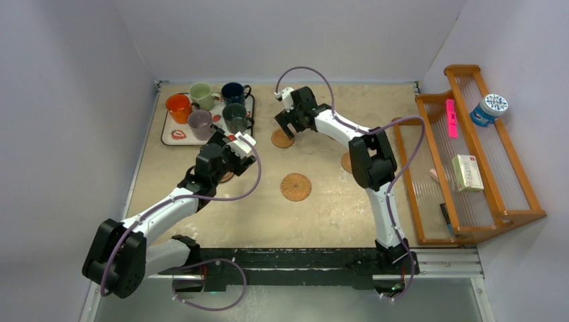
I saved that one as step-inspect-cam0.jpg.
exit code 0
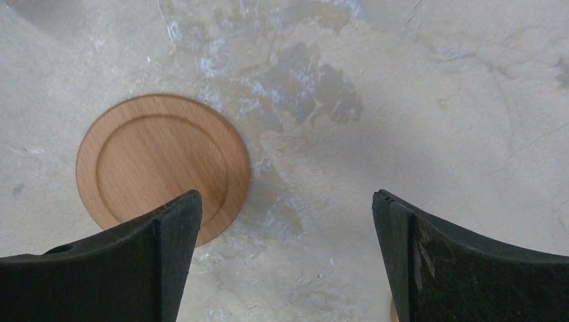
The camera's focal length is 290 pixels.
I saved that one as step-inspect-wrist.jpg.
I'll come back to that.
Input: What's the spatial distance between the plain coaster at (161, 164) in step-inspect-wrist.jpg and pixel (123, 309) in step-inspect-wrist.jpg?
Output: 94 mm
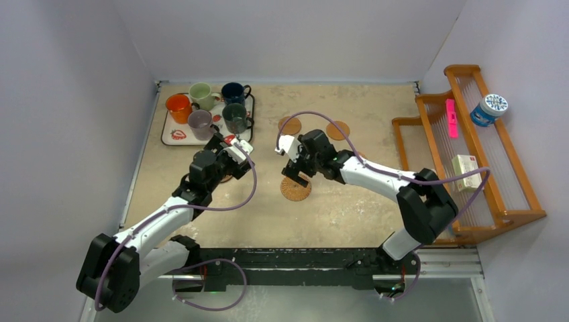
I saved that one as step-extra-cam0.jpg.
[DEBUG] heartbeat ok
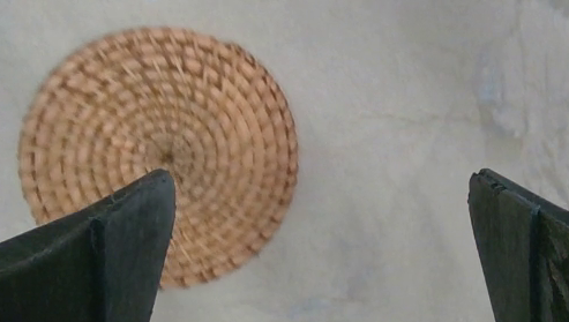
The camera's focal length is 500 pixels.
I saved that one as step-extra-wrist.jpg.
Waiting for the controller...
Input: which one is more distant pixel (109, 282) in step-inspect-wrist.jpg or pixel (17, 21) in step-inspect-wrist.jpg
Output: Pixel (17, 21) in step-inspect-wrist.jpg
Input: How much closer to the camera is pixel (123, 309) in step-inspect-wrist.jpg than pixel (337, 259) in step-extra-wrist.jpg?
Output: 154 mm
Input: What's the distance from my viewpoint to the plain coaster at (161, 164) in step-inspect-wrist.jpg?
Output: 161 mm
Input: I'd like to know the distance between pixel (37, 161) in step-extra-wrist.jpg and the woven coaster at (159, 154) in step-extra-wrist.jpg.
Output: 46 mm
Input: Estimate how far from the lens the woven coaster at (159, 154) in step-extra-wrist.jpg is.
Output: 208 mm
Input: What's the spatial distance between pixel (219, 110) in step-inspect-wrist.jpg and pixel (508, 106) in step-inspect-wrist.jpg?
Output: 190 mm
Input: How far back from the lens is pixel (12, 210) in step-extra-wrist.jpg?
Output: 205 mm
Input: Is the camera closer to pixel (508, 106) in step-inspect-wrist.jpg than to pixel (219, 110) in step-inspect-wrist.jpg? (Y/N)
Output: N
